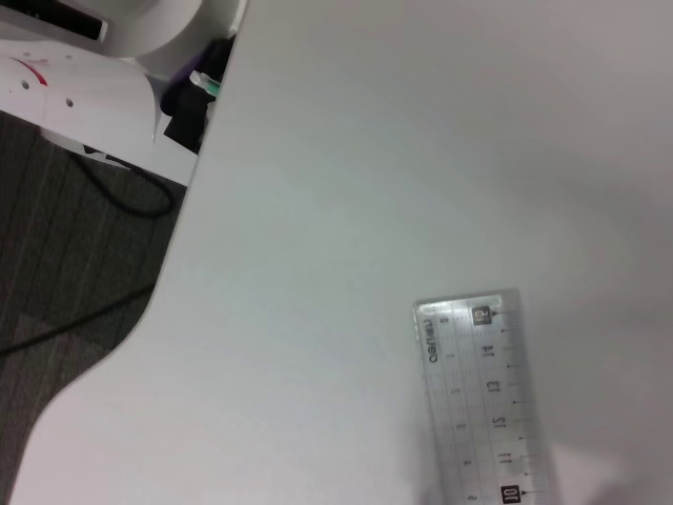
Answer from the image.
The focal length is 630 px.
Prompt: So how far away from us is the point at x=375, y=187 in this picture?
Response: 18.3 centimetres

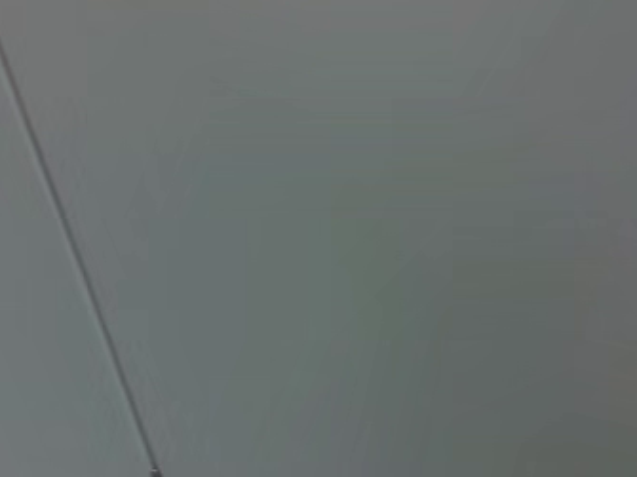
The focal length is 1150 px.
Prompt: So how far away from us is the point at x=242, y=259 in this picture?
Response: 39.2 centimetres

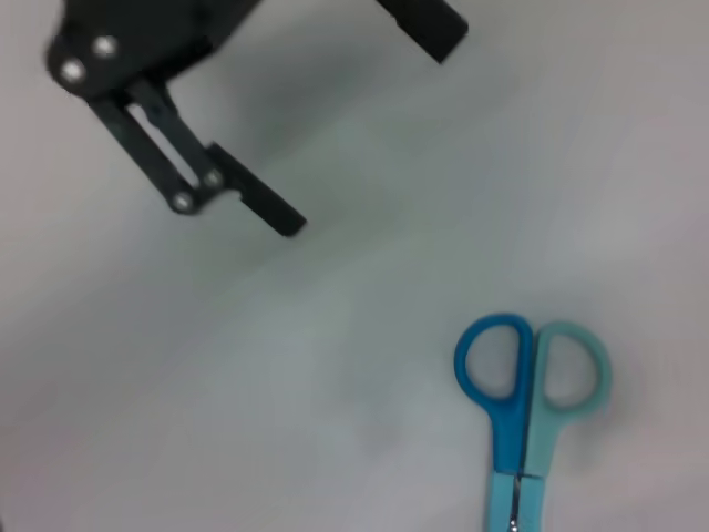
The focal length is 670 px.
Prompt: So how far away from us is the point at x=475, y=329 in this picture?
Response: 24.9 centimetres

